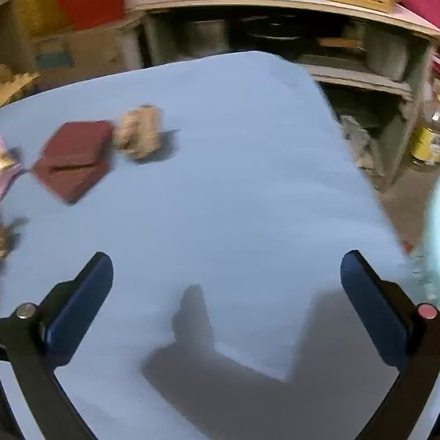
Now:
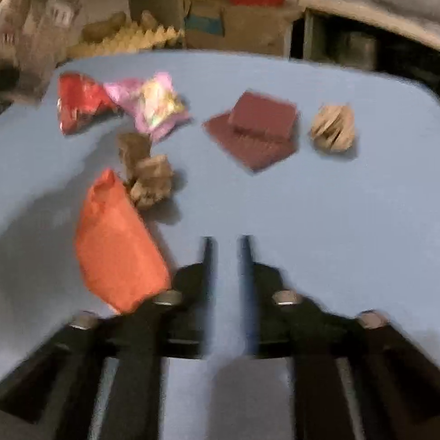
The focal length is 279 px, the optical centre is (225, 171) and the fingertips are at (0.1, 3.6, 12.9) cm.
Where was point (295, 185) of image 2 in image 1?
[109, 204]
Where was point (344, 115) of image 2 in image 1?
[142, 118]
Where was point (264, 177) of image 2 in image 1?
[81, 204]
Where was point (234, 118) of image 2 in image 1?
[46, 158]
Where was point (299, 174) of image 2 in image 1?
[113, 189]
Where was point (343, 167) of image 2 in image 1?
[158, 166]
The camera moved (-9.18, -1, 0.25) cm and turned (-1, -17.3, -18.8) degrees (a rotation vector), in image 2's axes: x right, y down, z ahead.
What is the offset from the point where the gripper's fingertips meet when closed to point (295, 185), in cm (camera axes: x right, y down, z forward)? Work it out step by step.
Match in image 1: (109, 204)
Lens distortion: too large to triangulate
Depth by eye ~ 23.3 cm
Right of the camera ~ 6.0 cm
Down from the camera ~ 1.2 cm
From the fingertips = (right, down, depth) - fingertips = (6.0, 1.2, 23.3) - (0.1, 3.6, 12.9) = (5.9, -2.4, 10.4) cm
Between the fingers? no
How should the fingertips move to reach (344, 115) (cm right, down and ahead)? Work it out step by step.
Match in image 1: (142, 118)
Lens distortion: too large to triangulate
Depth by eye ~ 23.9 cm
Right of the camera ~ 11.0 cm
Down from the camera ~ -5.2 cm
From the fingertips = (right, down, depth) - fingertips = (11.0, -5.2, 23.9) - (0.1, 3.6, 12.9) = (10.9, -8.8, 11.0) cm
Between the fingers? no
